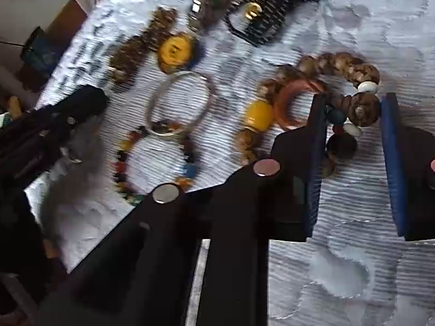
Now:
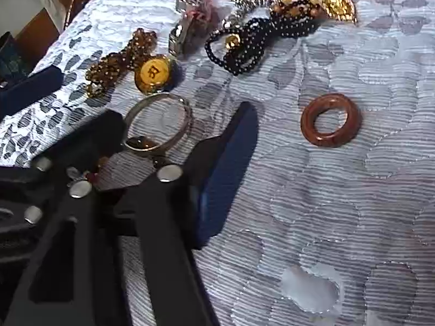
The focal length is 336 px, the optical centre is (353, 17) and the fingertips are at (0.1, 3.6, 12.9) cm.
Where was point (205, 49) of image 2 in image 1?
[225, 21]
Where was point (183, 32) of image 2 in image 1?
[202, 6]
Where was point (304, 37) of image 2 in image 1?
[326, 0]
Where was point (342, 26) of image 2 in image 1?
out of view
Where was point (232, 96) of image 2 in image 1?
[256, 69]
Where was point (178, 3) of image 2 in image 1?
out of view
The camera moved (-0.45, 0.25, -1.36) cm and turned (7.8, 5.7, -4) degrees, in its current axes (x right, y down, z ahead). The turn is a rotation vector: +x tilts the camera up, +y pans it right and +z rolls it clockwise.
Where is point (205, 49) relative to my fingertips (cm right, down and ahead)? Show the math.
Same point in image 1: (225, 21)
Lens distortion: too large to triangulate
Depth ≈ 20.1 cm
Right of the camera ≈ -9.6 cm
Down from the camera ≈ 2.0 cm
Offset = (right, down, depth) - fingertips = (-9.6, 2.0, 20.1) - (0.1, 3.6, 12.9) = (-9.7, -1.6, 7.2) cm
Between the fingers? no
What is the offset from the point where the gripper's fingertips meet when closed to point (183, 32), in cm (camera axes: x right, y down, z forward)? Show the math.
Same point in image 1: (202, 6)
Lens distortion: too large to triangulate
Depth ≈ 20.9 cm
Right of the camera ≈ -11.7 cm
Down from the camera ≈ 1.0 cm
Offset = (right, down, depth) - fingertips = (-11.7, 1.0, 20.9) - (0.1, 3.6, 12.9) = (-11.8, -2.6, 8.0) cm
Between the fingers? no
